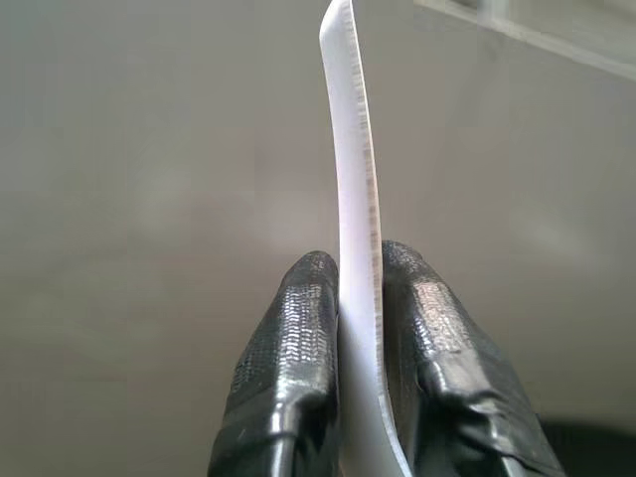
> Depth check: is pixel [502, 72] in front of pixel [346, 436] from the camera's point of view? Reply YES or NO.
NO
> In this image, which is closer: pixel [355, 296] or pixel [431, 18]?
pixel [355, 296]
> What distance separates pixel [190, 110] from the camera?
approximately 16.4 cm
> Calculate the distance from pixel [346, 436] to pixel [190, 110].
approximately 14.0 cm
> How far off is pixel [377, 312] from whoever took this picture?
approximately 6.9 cm
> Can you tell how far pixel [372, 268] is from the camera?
approximately 7.1 cm
